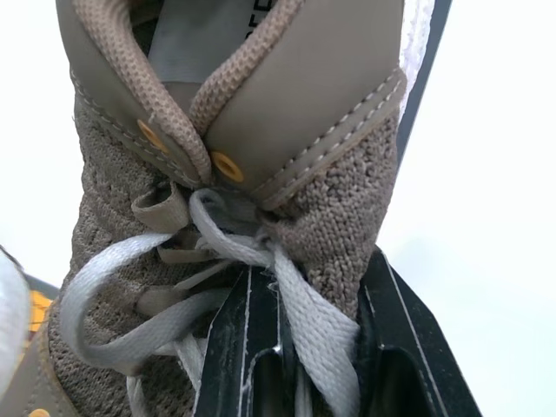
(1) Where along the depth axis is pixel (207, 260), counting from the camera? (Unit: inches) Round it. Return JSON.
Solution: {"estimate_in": 3}
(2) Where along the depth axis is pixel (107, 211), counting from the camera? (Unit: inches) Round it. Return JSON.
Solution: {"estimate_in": 3}
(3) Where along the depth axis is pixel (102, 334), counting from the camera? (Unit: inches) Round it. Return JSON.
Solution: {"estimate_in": 3}
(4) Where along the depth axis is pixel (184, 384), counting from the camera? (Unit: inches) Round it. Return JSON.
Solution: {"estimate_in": 4}
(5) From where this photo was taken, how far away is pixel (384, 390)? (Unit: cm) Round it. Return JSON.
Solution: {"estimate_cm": 6}
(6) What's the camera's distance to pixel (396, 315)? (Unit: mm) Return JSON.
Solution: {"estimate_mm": 62}
